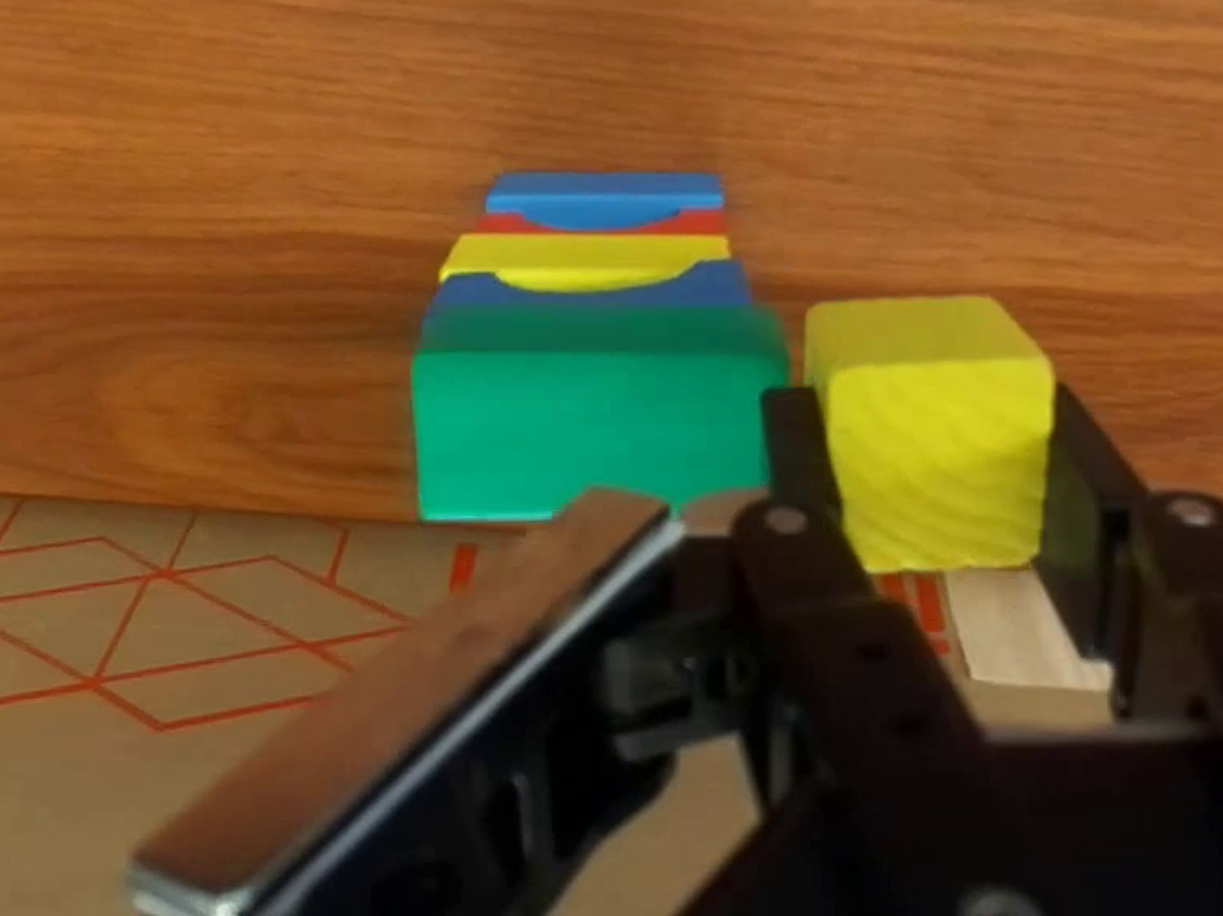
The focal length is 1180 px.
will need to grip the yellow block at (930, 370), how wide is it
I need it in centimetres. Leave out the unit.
2.9
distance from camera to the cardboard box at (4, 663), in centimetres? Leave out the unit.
32.0
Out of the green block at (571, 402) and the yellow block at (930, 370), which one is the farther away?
green block
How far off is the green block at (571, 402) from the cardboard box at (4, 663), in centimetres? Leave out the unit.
22.9
